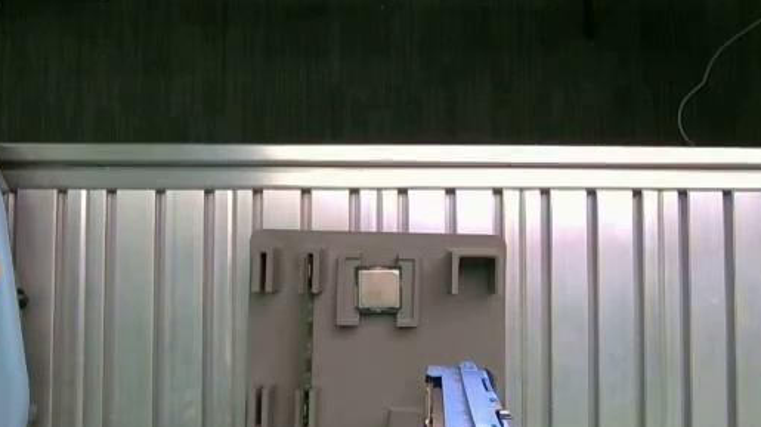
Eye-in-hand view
How wide is the small square silver processor chip from the gripper's point of view? Answer in inches. Format: JSON Answer: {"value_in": 1.3}
